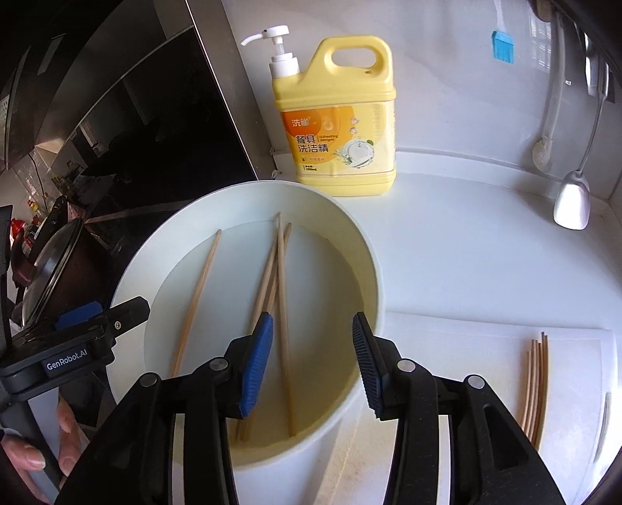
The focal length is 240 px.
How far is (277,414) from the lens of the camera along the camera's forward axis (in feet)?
0.56

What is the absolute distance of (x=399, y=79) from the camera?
0.23m

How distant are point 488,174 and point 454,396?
1.256 ft

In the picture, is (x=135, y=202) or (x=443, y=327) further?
(x=135, y=202)

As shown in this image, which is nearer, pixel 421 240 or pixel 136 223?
pixel 421 240

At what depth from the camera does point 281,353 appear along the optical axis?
0.20 m

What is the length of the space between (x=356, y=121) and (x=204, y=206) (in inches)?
8.28

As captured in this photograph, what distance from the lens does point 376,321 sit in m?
0.15

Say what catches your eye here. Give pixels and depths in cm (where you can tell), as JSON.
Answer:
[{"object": "white round basin", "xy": [373, 272], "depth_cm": 17.0}, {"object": "blue brush", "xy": [504, 47]}, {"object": "white cutting board", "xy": [486, 338], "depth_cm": 17.7}, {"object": "white brush", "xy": [544, 152]}, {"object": "spoon", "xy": [572, 202]}]

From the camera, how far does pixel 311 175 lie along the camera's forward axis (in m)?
0.31

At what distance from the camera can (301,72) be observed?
0.20 meters

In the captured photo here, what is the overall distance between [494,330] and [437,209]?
0.594 feet

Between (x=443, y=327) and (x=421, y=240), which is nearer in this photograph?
(x=443, y=327)

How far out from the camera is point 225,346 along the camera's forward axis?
0.21 metres

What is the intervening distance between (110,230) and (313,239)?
63.0 cm

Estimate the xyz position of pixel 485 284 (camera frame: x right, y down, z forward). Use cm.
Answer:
(19.3, 2.2, 21.6)

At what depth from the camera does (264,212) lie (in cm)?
28.9

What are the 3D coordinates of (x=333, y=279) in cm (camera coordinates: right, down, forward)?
(2.1, 1.4, 23.5)
